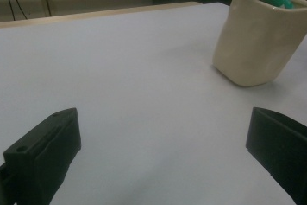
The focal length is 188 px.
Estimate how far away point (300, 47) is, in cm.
40.6
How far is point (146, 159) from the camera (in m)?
0.17
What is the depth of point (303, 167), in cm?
6.5
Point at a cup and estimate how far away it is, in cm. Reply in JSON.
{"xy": [263, 42], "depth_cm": 21.9}
